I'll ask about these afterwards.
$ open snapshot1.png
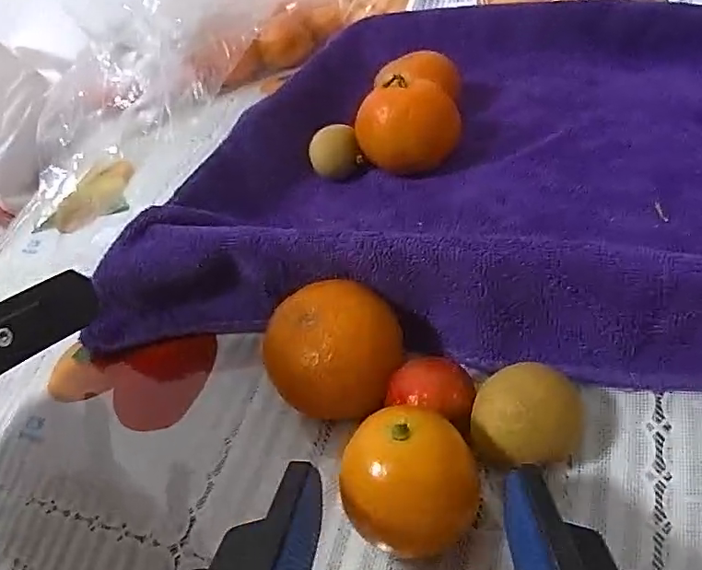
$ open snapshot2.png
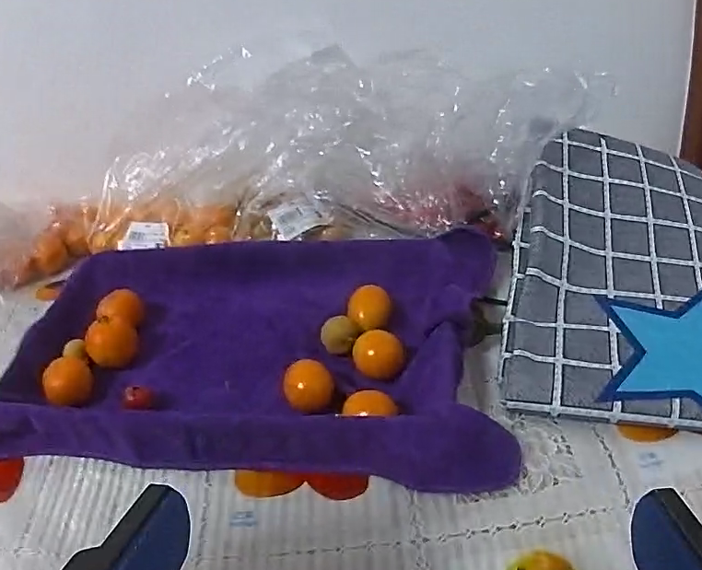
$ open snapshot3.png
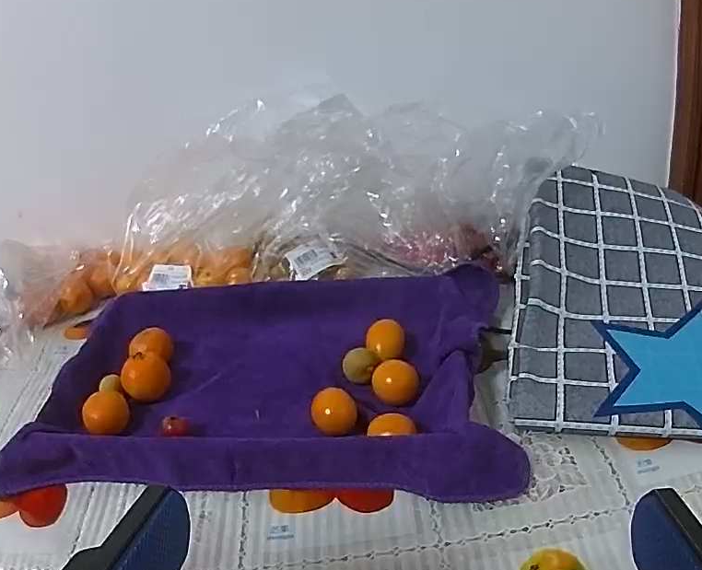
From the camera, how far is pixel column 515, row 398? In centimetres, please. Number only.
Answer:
38.3
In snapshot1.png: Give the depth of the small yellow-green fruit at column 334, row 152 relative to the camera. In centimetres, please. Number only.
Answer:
23.9
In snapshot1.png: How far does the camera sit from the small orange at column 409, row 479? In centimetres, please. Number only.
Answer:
10.8
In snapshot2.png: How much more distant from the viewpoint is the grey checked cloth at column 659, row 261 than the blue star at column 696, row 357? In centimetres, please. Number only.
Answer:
8.1
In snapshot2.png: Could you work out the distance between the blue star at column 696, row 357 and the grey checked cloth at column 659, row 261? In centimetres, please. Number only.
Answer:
10.9
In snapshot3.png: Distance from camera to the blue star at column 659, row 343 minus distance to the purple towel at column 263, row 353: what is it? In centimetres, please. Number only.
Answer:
-8.3
